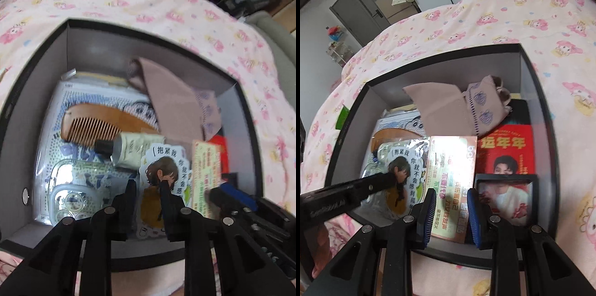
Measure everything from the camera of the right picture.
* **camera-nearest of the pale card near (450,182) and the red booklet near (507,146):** pale card
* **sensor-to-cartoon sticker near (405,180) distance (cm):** 15.6
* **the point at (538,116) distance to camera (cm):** 12.0
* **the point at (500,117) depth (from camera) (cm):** 15.9
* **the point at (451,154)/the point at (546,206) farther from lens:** point at (451,154)
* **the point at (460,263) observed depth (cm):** 6.7
